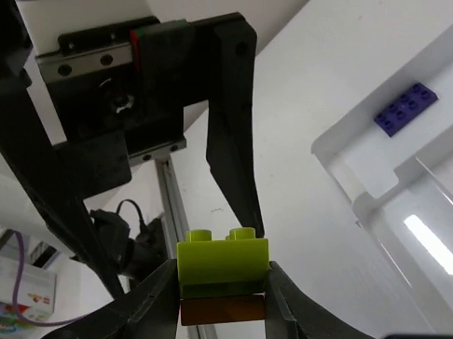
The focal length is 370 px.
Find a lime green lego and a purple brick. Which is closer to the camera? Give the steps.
Lime green lego: at (229, 267), depth ≈ 12.9 cm
Purple brick: at (418, 98), depth ≈ 41.0 cm
Depths: 12.9 < 41.0
Closer to the camera: lime green lego
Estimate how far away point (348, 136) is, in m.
0.452
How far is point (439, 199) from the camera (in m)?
0.355
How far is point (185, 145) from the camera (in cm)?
25.7
